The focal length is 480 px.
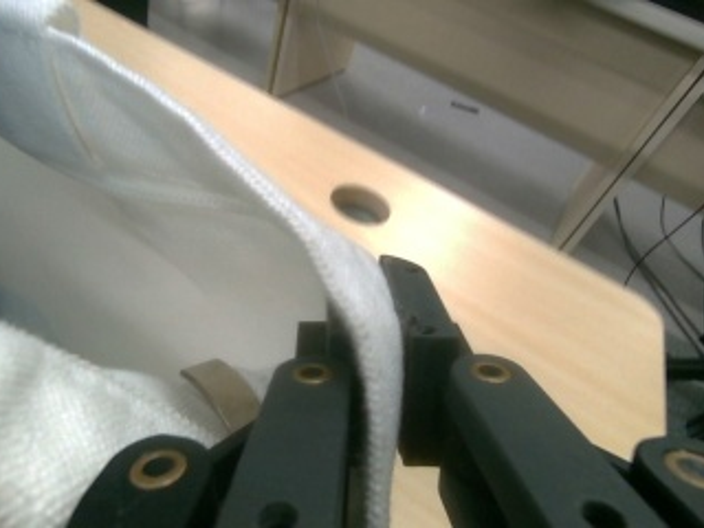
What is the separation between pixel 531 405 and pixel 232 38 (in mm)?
2290

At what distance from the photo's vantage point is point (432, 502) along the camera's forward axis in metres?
0.230

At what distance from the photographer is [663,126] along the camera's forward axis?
1.299m

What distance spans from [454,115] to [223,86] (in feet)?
6.293

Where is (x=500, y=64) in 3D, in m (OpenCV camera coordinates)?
(0.424, -0.573, 1.392)

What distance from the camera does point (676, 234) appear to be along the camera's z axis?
1.883m

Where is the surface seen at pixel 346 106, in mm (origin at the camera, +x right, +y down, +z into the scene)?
(-26, -648, 1968)

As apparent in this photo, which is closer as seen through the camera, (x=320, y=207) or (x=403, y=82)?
(x=320, y=207)

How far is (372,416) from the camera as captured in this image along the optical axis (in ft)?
0.246

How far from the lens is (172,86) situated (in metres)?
0.438

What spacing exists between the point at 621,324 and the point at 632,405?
79 mm

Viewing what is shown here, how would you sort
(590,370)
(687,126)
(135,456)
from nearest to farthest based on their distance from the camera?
1. (135,456)
2. (590,370)
3. (687,126)

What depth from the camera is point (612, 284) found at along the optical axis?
41.4 centimetres

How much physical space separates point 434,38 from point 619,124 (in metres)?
0.574

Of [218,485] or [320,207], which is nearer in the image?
[218,485]

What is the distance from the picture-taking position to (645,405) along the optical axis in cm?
32.1

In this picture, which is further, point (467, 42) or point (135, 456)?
point (467, 42)

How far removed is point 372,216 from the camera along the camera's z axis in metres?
0.390

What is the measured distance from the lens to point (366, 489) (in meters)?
0.073

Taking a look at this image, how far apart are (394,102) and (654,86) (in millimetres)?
1085

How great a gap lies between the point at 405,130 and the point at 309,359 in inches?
78.53

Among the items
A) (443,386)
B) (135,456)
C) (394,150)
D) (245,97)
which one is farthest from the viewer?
(394,150)

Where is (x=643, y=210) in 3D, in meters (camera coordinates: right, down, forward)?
(1.134, -0.211, 1.918)
